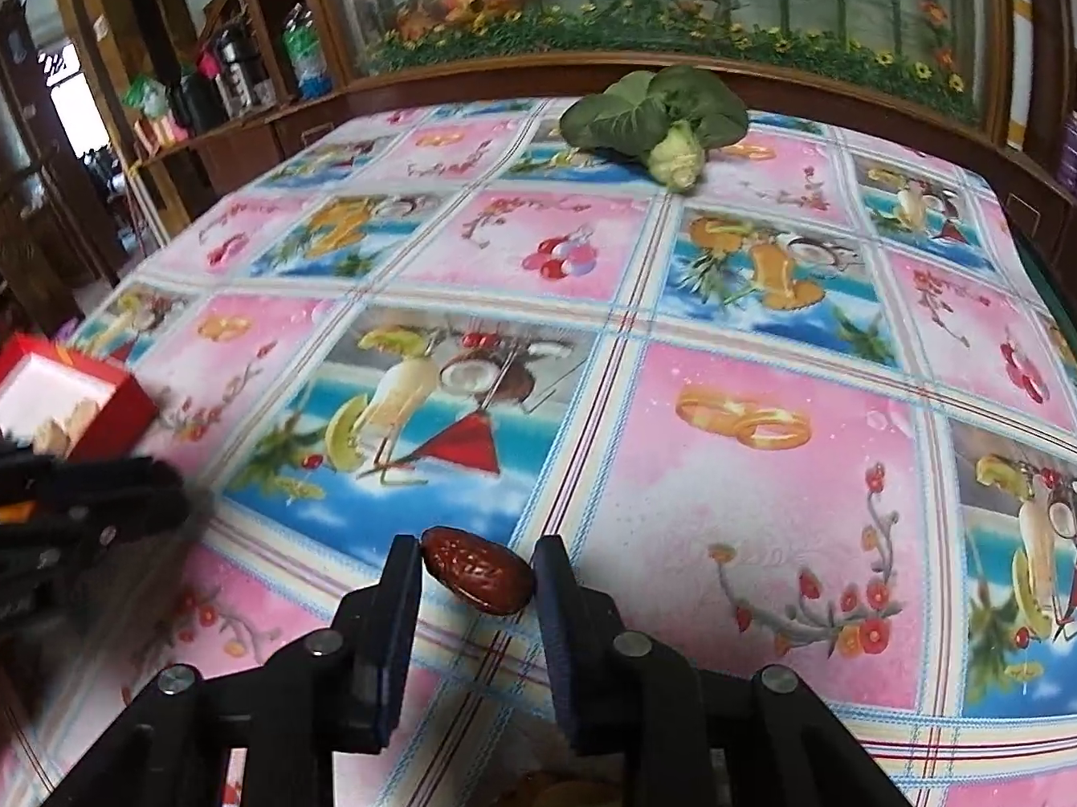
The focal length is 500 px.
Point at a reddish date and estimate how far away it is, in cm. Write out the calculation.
Pixel: (477, 569)
Endpoints: (457, 596), (492, 542)
Size in pixels = √((492 - 457)² + (596 - 542)²) = 64 px
Real size ≈ 1.5 cm
Distance = focal length · real size / size in pixels = 500 · 1.5 / 64 = 11.7 cm
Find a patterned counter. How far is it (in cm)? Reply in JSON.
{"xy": [760, 507], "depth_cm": 13.4}
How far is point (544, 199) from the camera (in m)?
0.29
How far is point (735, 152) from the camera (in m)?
0.30
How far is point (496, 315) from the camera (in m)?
0.22
